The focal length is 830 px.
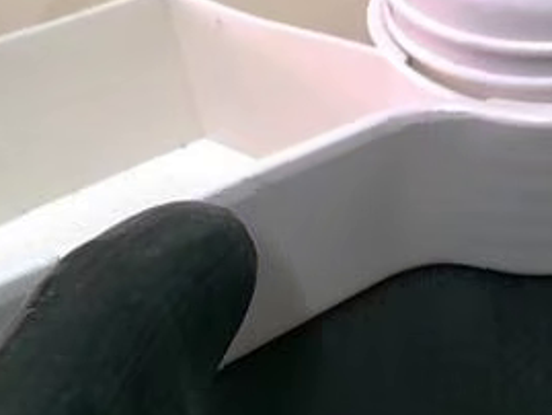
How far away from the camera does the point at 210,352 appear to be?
0.09 metres

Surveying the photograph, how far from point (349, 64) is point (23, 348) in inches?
2.71

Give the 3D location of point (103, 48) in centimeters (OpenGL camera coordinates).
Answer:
(-3.0, 2.9, -15.4)

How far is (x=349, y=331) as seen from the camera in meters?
0.14

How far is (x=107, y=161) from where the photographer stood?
169mm

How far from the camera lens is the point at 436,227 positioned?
0.13 metres

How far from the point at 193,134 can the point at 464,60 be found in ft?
0.24

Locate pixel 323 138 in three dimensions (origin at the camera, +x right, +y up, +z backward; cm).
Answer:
(0.7, 0.9, -11.2)

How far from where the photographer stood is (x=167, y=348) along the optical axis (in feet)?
0.26

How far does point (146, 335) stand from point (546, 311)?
0.279 ft

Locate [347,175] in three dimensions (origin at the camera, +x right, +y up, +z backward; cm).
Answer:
(1.0, 0.4, -11.6)

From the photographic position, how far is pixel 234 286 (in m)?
0.09

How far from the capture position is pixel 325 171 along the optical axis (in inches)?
4.47

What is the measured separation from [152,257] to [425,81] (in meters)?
0.05

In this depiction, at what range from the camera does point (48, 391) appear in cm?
6.6

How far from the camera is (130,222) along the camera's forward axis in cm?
9.9
